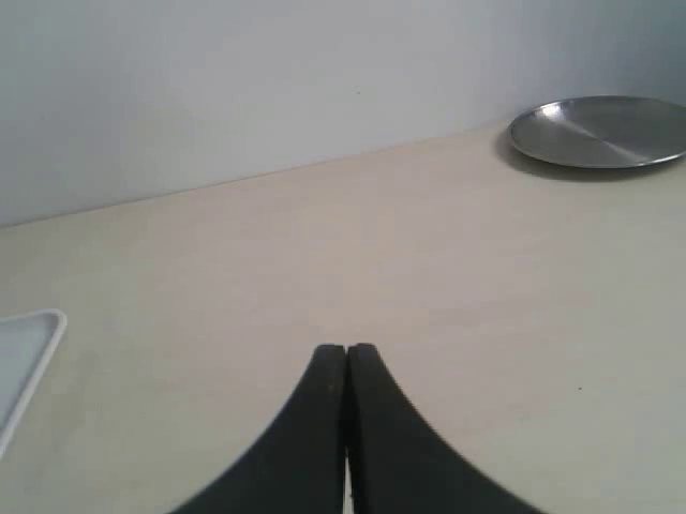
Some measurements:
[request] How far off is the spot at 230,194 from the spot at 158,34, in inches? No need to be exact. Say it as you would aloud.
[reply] Seven inches
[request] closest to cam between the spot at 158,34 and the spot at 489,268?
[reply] The spot at 489,268
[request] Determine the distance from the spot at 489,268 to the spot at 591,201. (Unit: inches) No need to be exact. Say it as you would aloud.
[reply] Five inches
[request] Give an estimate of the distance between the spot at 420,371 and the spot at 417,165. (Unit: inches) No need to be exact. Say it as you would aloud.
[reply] Twelve inches
